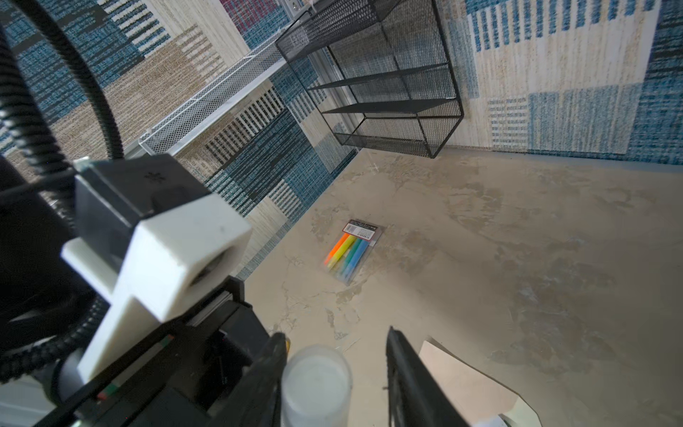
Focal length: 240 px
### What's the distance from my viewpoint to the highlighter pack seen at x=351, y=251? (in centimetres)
Somewhere near 52.6 cm.

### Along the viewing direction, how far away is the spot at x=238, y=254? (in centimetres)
Maybe 9.5 cm.

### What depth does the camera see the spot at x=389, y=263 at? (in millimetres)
Its depth is about 472 mm.

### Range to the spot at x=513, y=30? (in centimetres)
Somewhere near 38.0 cm.

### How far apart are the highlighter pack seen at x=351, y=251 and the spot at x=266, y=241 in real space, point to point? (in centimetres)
35.9 cm or so.

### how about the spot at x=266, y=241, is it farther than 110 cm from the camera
no

